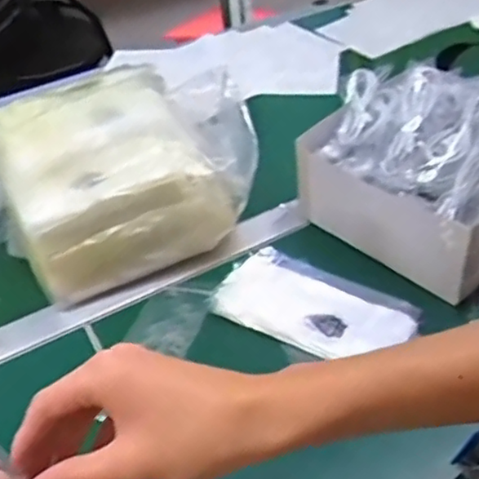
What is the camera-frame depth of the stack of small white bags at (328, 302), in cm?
58.4
